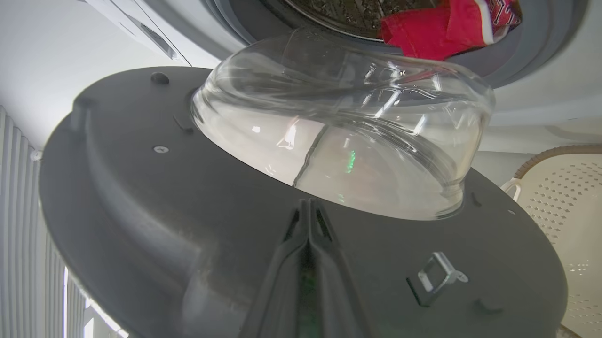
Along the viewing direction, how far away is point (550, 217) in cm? 46.7 centimeters
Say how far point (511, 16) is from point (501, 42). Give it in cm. 2.7 centimeters
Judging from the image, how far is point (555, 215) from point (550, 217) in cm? 1.1 centimeters
